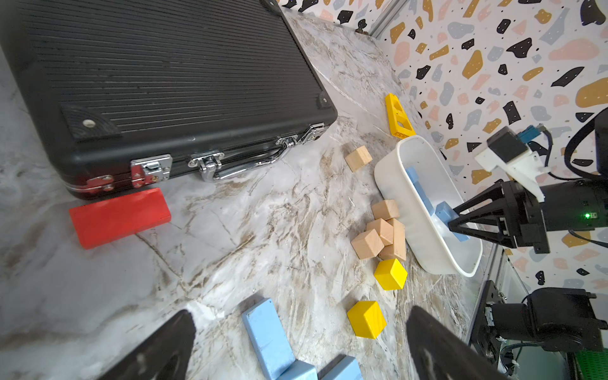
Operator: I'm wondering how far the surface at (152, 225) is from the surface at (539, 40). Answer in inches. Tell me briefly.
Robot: The surface at (152, 225) lies at a distance from the surface at (539, 40) of about 33.6 inches.
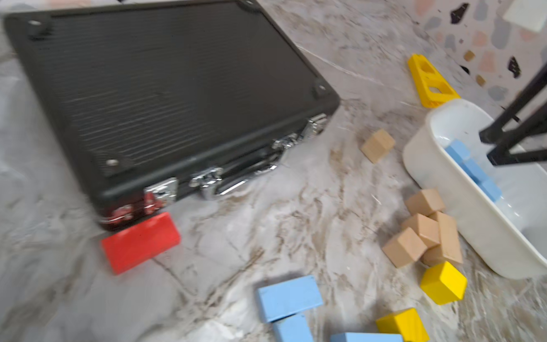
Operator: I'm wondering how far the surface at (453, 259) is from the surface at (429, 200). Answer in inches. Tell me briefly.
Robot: The surface at (453, 259) lies at a distance from the surface at (429, 200) of about 2.8 inches.
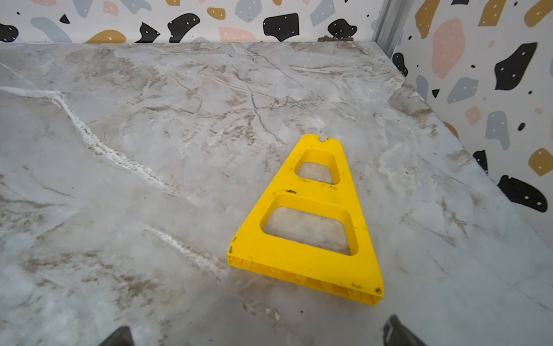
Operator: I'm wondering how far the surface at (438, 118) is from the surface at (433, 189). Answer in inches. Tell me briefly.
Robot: The surface at (438, 118) lies at a distance from the surface at (433, 189) of about 4.3 inches.
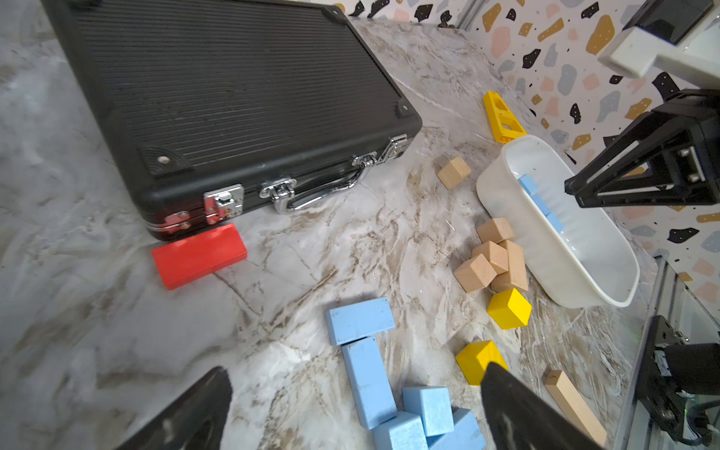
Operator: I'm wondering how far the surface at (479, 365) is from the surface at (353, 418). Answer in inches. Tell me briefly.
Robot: The surface at (479, 365) lies at a distance from the surface at (353, 418) of about 5.0 inches.
